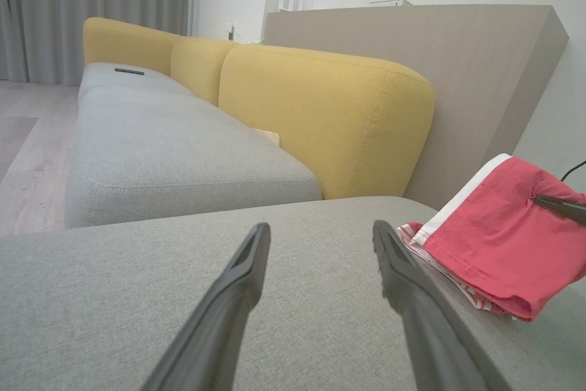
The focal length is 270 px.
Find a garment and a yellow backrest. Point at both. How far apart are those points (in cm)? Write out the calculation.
Garment: at (493, 239), depth ≈ 32.2 cm
Yellow backrest: at (324, 109), depth ≈ 79.6 cm
Offset across the image ≈ 38.9 cm
Depth offset = 79.6 − 32.2 = 47.4 cm
Straight-line distance = √(offset across the image² + depth offset²) = √(38.9² + 47.4²) = 61.3 cm
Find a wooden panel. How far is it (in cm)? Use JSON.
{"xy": [461, 71], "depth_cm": 77.5}
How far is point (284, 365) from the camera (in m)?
0.20
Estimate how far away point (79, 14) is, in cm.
238.6
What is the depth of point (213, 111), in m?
1.15
